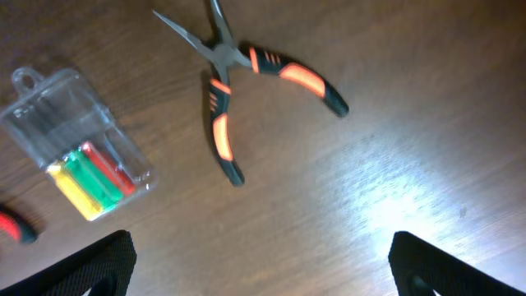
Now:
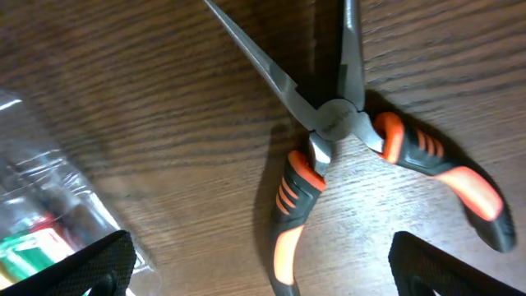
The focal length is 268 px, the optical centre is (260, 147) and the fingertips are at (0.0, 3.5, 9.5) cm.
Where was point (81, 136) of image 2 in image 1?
[108, 93]
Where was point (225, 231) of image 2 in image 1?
[191, 142]
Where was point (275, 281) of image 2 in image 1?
[220, 159]
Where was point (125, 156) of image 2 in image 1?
[130, 101]
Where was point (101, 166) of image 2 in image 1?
[119, 109]
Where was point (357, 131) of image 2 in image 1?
[236, 58]
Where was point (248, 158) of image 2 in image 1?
[192, 90]
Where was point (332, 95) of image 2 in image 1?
[218, 42]
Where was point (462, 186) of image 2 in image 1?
[297, 76]
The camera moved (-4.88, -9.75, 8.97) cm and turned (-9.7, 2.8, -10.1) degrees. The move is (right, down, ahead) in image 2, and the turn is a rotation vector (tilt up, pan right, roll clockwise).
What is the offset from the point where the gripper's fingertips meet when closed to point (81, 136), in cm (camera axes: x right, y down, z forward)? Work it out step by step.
Same point in image 1: (108, 93)
Lens distortion: small
Without the rotation = (108, 93) rotated by (9.7, -2.8, 10.1) degrees = (98, 11)
Disparity in y = 11 - 136 = -125 px
Pixels from centre = 11 - 147 = -136 px
Depth = (focal length * move down - pixels from centre * move ahead) / disparity = (268 * (-9.75) - (-136) * 8.97) / (-125) = (-2613 - (-1219.92)) / (-125) = -1393.08 / (-125) = 11.1 cm
Right of the camera = (x - centre x) * depth / focal length = (81 - 260) * 11.1 / 268 = -7.4 cm
Down from the camera = (y - centre y) * depth / focal length = (136 - 147) * 11.1 / 268 = -0.5 cm
From the fingertips = (right, down, depth) - fingertips = (-7.4, -0.5, 11.1) - (0.0, 3.5, 9.5) = (-7.4, -4.0, 1.6) cm
Between the fingers? no
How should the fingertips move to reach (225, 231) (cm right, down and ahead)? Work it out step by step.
Same point in image 1: (191, 142)
Lens distortion: small
Without the rotation = (191, 142) rotated by (9.7, -2.8, 10.1) degrees = (181, 82)
Disparity in y = 82 - 231 = -149 px
Pixels from centre = 82 - 147 = -65 px
Depth = (focal length * move down - pixels from centre * move ahead) / disparity = (268 * (-9.75) - (-65) * 8.97) / (-149) = (-2613 - (-583.05)) / (-149) = -2029.95 / (-149) = 13.6 cm
Right of the camera = (x - centre x) * depth / focal length = (225 - 260) * 13.6 / 268 = -1.8 cm
Down from the camera = (y - centre y) * depth / focal length = (231 - 147) * 13.6 / 268 = 4.3 cm
From the fingertips = (right, down, depth) - fingertips = (-1.8, 4.3, 13.6) - (0.0, 3.5, 9.5) = (-1.8, 0.8, 4.1) cm
Between the fingers? no
